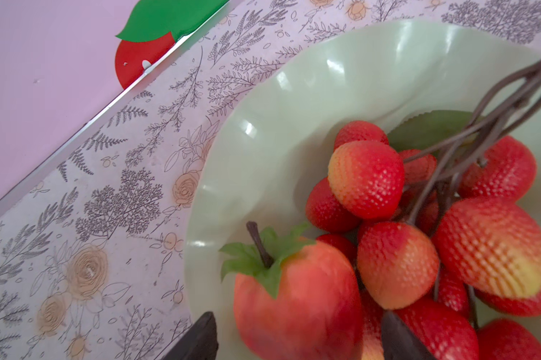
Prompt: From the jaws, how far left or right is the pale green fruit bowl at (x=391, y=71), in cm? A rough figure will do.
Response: 5 cm right.

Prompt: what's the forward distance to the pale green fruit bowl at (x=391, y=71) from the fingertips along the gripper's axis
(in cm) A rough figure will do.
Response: 10 cm.

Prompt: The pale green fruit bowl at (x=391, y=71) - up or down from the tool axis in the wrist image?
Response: Up.

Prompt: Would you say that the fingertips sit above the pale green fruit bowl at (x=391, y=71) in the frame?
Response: No.

